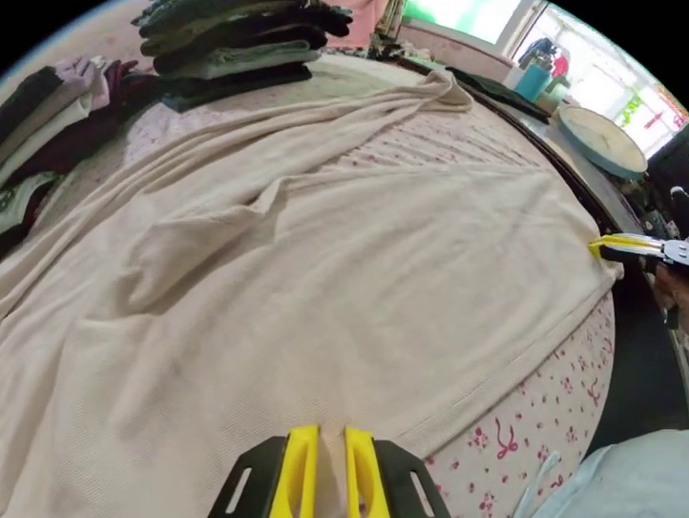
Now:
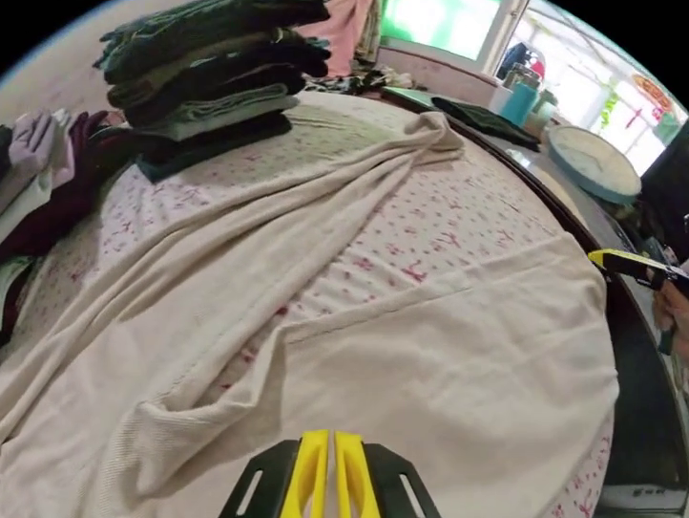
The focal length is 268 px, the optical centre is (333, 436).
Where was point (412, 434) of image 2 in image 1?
[412, 271]
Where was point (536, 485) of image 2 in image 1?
[540, 350]
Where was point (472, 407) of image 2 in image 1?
[470, 264]
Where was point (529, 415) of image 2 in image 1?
[526, 287]
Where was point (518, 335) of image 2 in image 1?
[512, 229]
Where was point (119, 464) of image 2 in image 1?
[119, 277]
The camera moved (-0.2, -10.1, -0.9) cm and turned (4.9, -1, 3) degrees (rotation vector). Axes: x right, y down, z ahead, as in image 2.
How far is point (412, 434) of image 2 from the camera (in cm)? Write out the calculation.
Same point in image 1: (412, 271)
Lens distortion: too large to triangulate
Depth by eye ≈ 17.7 cm
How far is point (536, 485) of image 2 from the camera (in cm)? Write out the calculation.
Same point in image 1: (540, 350)
Lens distortion: too large to triangulate
Depth by eye ≈ 17.9 cm
